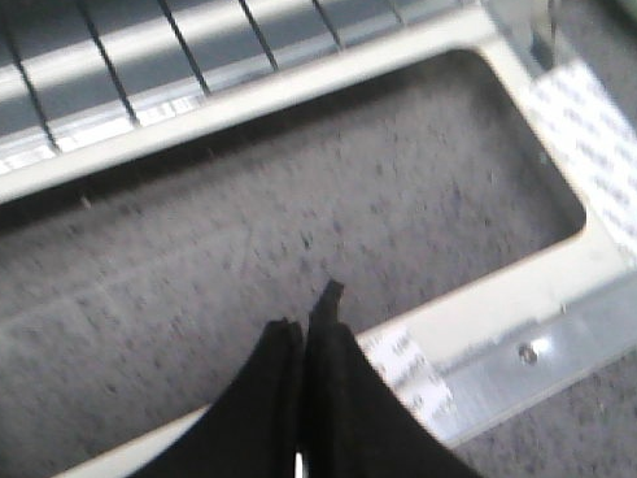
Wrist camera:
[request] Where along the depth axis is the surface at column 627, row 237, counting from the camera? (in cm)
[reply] I'd estimate 23.1 cm.
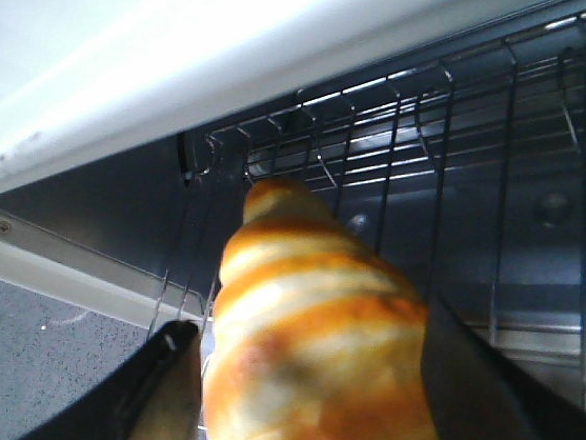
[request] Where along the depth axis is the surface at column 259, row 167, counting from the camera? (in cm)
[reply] I'd estimate 31.0 cm.
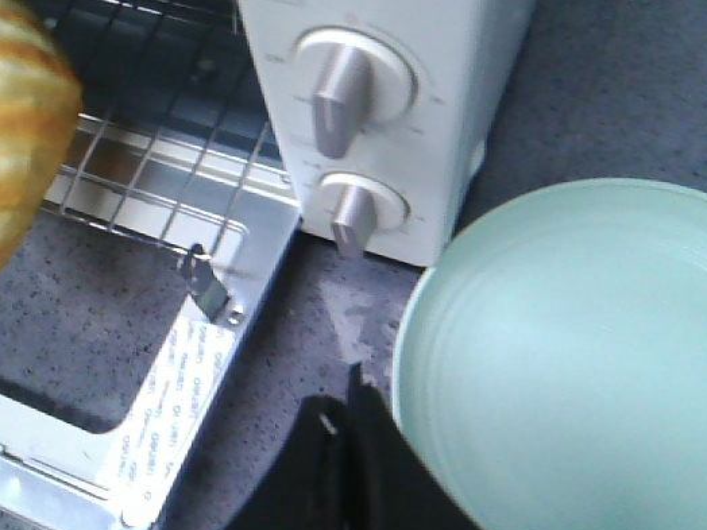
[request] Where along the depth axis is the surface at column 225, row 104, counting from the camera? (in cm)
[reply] I'd estimate 32.7 cm.
